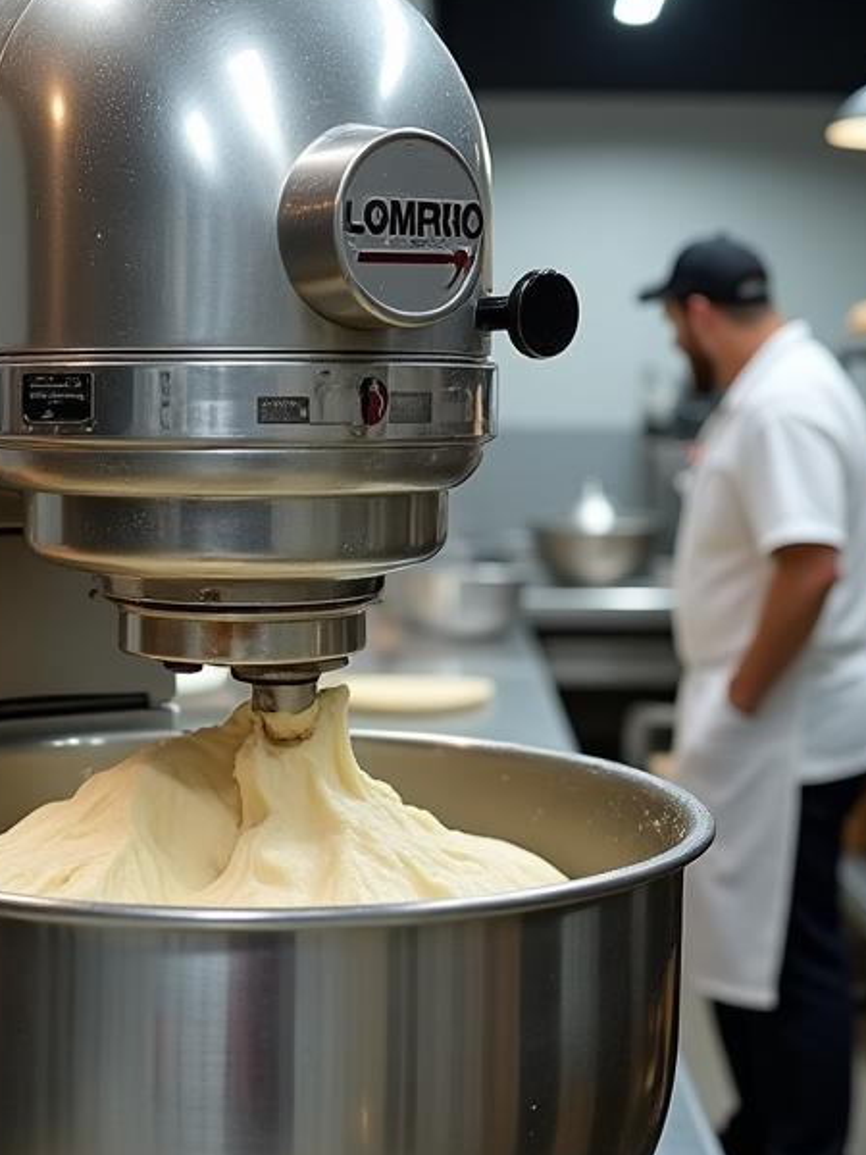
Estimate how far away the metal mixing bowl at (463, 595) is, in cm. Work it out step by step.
Edges: (385, 595), (521, 603)
True span ≈ 30.0 cm
Span in pixels = sqrt((521 - 385)^2 + (603 - 595)^2) = 136 px
Focal length ≈ 2170 px
Distance from the camera = focal length * true span / span in pixels = 2170 * 30.0 / 136 = 478.7 cm
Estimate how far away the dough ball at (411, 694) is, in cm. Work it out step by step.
Edges: (348, 692), (495, 692)
True span ≈ 24.1 cm
Span in pixels = 495 - 348 = 147 px
Distance from the camera = focal length * true span / span in pixels = 2170 * 24.1 / 147 = 355.8 cm
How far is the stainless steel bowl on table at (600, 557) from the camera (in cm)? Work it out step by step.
Edges: (535, 554), (651, 551)
True span ≈ 34.4 cm
Span in pixels = sqrt((651 - 535)^2 + (554 - 551)^2) = 116 px
Distance from the camera = focal length * true span / span in pixels = 2170 * 34.4 / 116 = 643.5 cm
